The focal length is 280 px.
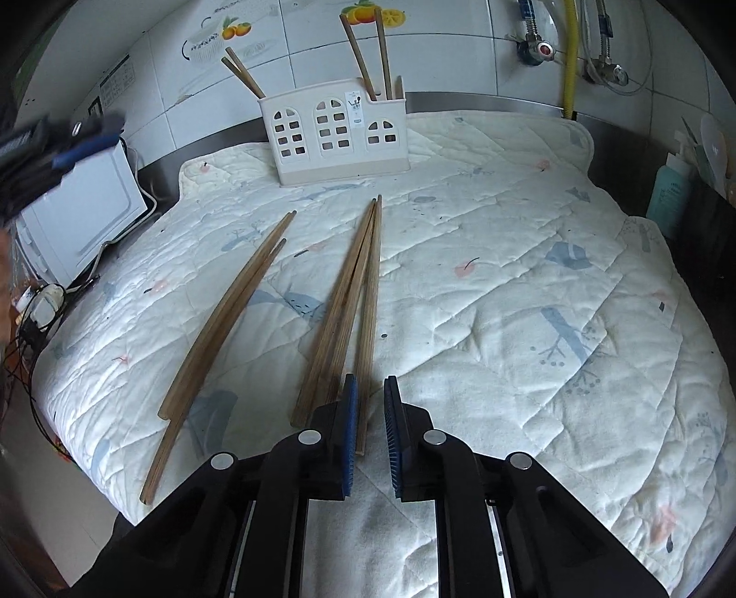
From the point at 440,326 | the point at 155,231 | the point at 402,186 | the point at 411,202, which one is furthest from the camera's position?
the point at 155,231

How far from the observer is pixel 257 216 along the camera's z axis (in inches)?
12.21

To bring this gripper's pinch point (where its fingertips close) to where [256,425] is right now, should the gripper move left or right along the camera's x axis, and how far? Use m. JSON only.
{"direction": "left", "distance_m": 0.057}

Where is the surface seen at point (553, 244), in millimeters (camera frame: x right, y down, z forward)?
(159, -58, 200)

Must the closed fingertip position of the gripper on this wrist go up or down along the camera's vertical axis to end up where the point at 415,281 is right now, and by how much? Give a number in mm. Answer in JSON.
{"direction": "up", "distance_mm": 58}

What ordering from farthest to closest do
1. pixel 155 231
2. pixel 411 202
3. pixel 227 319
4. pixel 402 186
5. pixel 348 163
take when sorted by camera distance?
pixel 155 231, pixel 348 163, pixel 402 186, pixel 411 202, pixel 227 319

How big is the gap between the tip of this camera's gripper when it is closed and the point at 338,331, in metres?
0.05

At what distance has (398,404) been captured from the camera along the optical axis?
0.307 ft

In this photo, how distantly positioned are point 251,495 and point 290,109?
39.6cm

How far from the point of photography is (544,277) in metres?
0.17

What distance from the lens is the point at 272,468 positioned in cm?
6.2

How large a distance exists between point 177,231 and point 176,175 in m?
0.31

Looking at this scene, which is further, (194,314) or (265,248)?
(265,248)

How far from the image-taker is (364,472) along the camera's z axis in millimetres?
107

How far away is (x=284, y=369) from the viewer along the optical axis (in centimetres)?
15.2

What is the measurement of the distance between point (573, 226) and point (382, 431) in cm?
26.0

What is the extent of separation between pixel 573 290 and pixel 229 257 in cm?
29.6

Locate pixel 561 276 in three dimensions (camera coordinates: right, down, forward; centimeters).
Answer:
(14.2, -2.7, 17.2)

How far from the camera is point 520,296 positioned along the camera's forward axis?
0.17 m

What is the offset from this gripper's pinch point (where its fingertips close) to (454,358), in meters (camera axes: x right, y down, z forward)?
(0.044, -0.013, 0.013)

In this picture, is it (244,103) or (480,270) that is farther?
(244,103)

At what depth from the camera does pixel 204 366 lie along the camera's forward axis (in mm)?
158

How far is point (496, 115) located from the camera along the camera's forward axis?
31.2cm

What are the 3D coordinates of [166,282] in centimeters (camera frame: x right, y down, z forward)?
(-21.1, -3.2, 24.1)

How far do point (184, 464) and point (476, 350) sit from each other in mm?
171

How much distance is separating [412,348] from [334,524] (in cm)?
9.7

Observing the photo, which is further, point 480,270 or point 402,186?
point 402,186
